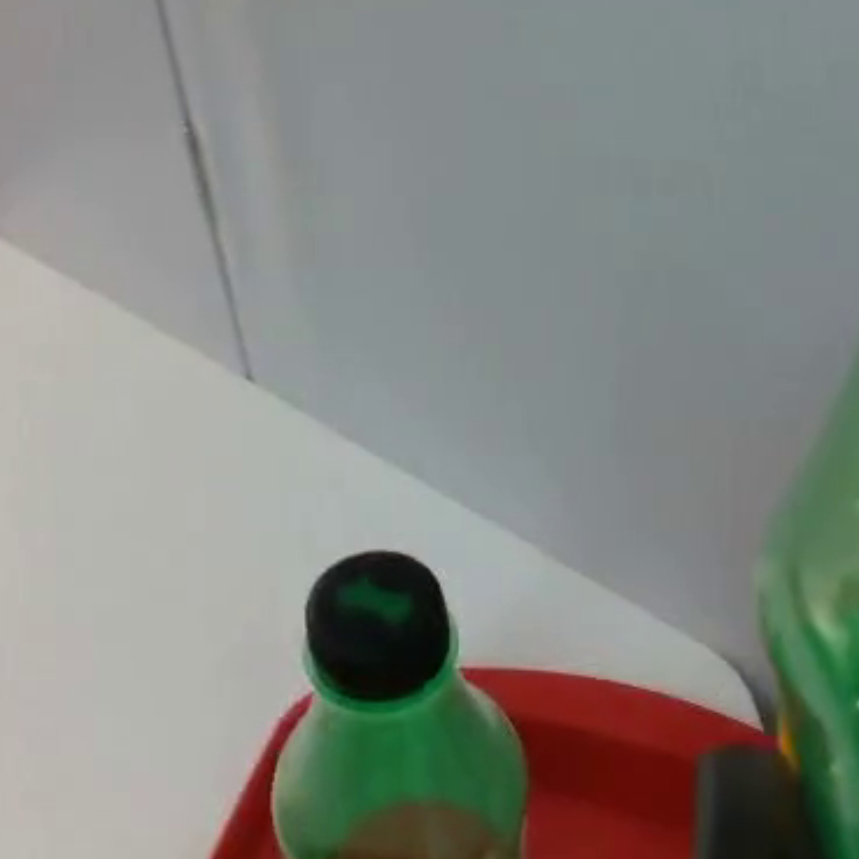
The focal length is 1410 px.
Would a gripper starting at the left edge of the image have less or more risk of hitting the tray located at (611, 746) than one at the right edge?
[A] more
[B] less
B
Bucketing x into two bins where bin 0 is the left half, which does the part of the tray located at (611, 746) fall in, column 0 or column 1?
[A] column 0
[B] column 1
B
